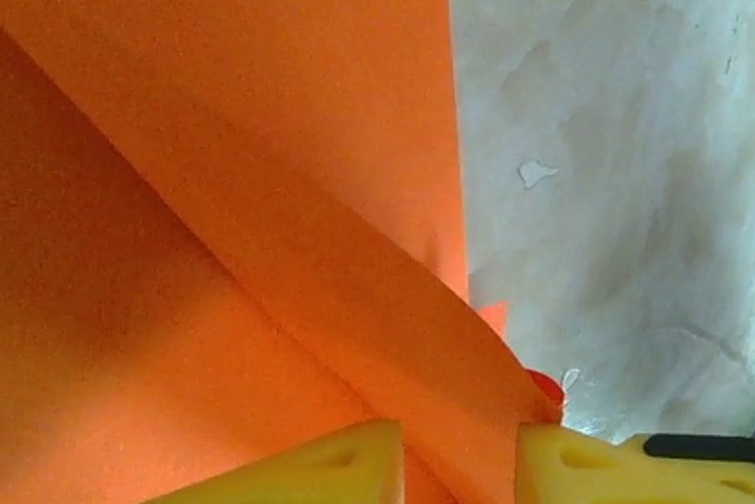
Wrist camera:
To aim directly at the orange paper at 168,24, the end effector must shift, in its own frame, up.
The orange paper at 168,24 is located 6.9 centimeters from the end effector's fingertips.
